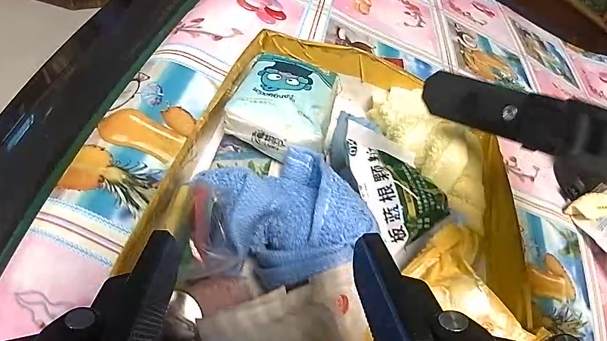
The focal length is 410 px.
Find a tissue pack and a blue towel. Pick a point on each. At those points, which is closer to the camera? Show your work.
Tissue pack: at (283, 102), depth ≈ 21.5 cm
Blue towel: at (303, 215), depth ≈ 16.7 cm
Comparison: 16.7 < 21.5
Answer: blue towel
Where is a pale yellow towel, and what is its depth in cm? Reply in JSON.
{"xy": [429, 135], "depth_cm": 21.8}
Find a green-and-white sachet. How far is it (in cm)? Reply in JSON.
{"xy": [403, 209], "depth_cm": 18.6}
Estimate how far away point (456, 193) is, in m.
0.212
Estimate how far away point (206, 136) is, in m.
0.212
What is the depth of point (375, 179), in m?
0.192
